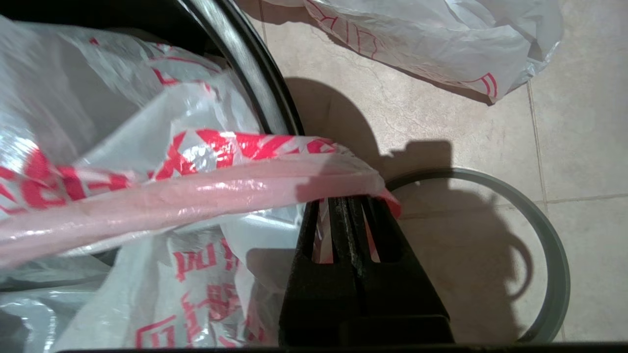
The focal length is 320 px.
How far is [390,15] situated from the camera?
0.244 meters

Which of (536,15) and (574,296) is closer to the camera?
(536,15)

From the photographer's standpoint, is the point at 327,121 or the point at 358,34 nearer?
the point at 358,34

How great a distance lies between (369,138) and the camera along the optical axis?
1.310ft

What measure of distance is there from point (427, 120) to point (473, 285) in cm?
20.5

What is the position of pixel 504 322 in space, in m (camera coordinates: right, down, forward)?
(0.225, 0.172, 0.369)

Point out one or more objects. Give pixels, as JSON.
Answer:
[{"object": "grey hoop", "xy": [549, 245]}]

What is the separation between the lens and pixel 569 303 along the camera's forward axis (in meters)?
0.348

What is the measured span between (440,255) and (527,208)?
110 mm

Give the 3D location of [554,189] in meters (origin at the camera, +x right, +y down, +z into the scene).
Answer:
(0.265, 0.013, 0.344)

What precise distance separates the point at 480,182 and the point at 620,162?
135 mm

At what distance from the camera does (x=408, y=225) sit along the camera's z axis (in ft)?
1.291

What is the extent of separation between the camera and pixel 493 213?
36.3 cm

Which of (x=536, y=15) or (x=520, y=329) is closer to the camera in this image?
(x=536, y=15)

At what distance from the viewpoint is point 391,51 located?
1.037ft

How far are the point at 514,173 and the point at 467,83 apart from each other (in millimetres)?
127

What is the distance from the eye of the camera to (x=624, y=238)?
1.079 feet

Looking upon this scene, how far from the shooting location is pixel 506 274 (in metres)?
0.364
